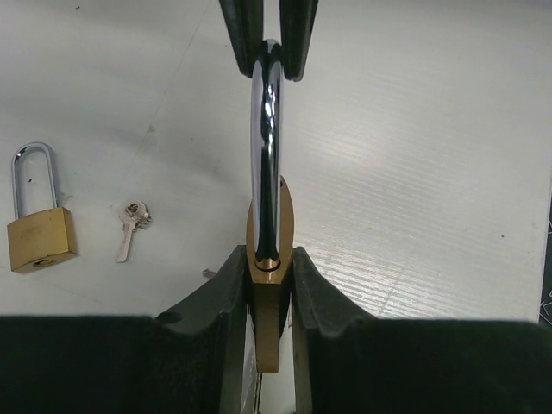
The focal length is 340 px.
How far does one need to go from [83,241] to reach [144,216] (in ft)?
0.118

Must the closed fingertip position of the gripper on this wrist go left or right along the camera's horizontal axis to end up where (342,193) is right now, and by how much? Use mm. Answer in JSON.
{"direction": "right", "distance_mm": 40}

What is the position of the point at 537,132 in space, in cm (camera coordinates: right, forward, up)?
(15.9, 20.4, 4.9)

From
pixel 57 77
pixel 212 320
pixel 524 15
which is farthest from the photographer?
pixel 524 15

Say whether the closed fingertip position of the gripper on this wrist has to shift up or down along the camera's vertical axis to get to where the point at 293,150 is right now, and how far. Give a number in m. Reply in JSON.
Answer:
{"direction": "up", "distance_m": 0.055}

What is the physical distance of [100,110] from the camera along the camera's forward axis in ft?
0.660

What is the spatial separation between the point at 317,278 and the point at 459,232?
120 mm

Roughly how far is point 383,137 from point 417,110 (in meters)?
0.029

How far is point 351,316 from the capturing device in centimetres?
7.6

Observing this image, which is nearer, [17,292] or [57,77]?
[17,292]

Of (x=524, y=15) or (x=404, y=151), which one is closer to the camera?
(x=404, y=151)

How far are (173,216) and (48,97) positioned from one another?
11.2cm

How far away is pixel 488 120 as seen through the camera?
0.205m

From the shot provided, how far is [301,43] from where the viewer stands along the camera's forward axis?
9.3 cm

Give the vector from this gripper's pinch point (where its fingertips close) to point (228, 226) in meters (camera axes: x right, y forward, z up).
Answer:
(-0.023, 0.035, 0.011)

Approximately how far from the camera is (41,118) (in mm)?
199

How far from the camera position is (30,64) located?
0.209 metres

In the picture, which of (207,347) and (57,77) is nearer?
(207,347)

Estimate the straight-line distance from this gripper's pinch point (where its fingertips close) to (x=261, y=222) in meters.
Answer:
0.055

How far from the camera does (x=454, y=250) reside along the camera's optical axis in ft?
0.601

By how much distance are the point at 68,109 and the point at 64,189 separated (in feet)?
0.170

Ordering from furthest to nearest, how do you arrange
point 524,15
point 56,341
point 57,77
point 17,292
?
point 524,15, point 57,77, point 17,292, point 56,341

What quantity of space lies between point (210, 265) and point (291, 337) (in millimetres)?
105

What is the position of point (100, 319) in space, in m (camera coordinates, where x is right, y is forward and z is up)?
(-0.018, 0.034, -0.011)

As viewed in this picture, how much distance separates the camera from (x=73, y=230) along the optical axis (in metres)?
0.179

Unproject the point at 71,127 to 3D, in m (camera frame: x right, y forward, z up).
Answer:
(-0.124, 0.198, 0.051)

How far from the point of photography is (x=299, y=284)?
0.099m
